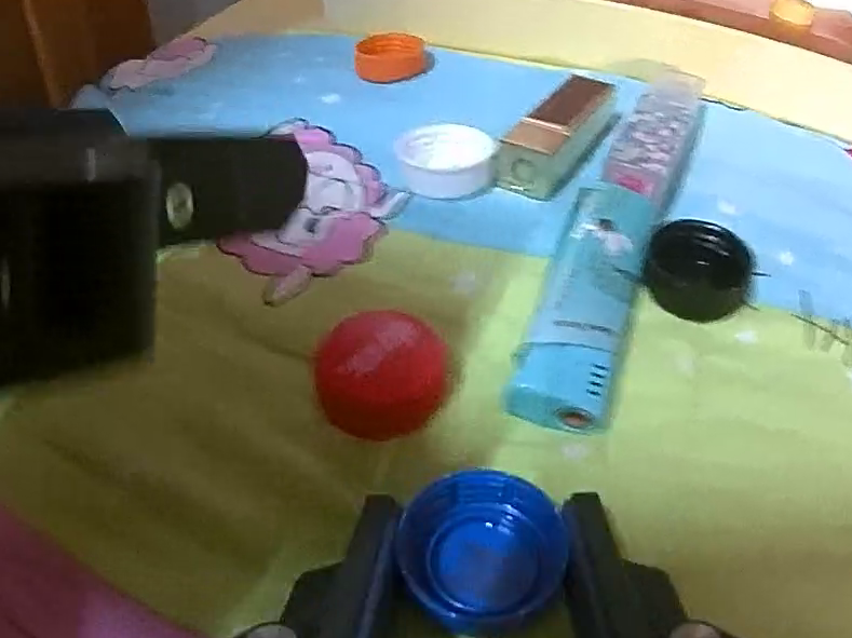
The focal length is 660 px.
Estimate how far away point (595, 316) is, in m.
0.16
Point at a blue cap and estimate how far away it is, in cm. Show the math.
Position in the image: (483, 552)
Endpoints: (423, 608), (540, 491)
Size in the image = √((540 - 423)² + (608 - 491)²) = 165 px
Real size ≈ 2.8 cm
Depth = focal length × real size / size in the image = 660 × 2.8 / 165 = 11.2 cm
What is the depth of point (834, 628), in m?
0.11
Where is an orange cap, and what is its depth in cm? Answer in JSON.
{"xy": [381, 55], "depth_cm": 26.6}
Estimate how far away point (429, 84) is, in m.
0.26
